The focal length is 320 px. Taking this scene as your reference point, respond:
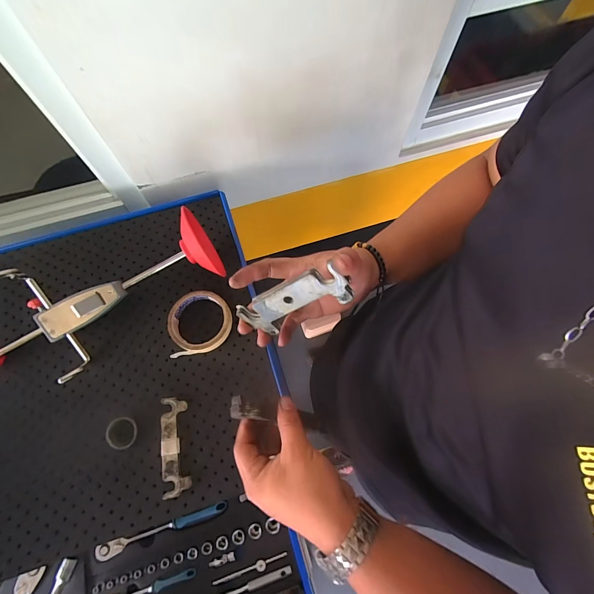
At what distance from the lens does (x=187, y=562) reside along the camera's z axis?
444 millimetres

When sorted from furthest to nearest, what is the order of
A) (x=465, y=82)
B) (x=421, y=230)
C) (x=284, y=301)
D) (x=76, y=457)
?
(x=465, y=82) → (x=76, y=457) → (x=421, y=230) → (x=284, y=301)

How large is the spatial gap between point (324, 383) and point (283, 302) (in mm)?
274

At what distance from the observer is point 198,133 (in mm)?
507

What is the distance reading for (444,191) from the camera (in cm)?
37.9

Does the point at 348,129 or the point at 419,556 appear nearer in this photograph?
the point at 419,556

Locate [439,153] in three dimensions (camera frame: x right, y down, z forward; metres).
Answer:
(0.331, -0.334, 0.737)

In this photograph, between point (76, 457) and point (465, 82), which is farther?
point (465, 82)

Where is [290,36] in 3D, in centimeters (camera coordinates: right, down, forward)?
(-0.8, -35.6, 43.4)

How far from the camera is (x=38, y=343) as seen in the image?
47.5 centimetres

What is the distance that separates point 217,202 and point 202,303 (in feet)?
0.61

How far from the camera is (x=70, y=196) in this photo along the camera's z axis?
61.0cm

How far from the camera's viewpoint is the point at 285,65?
46.2cm

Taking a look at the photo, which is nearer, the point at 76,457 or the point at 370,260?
the point at 370,260

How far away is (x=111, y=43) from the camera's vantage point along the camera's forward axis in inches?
14.77

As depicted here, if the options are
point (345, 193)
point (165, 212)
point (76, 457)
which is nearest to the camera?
point (76, 457)

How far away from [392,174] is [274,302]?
56.6cm

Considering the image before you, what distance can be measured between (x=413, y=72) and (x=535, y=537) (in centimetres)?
60.6

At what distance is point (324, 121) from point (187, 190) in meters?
0.28

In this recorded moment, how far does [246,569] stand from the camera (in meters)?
0.45

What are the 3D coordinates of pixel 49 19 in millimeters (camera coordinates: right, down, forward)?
(-264, -296, 339)

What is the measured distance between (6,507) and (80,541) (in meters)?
0.11

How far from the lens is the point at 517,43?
1.03 meters
